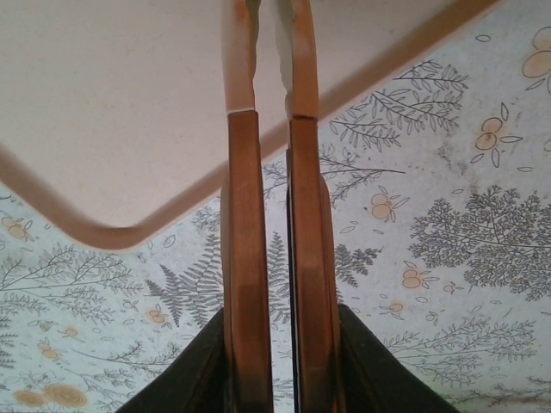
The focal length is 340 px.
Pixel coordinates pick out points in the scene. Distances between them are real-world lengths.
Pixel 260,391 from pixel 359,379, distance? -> Around 2.1 cm.
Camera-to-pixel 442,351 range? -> Around 24.8 cm.
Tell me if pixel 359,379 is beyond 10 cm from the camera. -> No.
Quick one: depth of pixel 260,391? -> Around 7.0 cm.
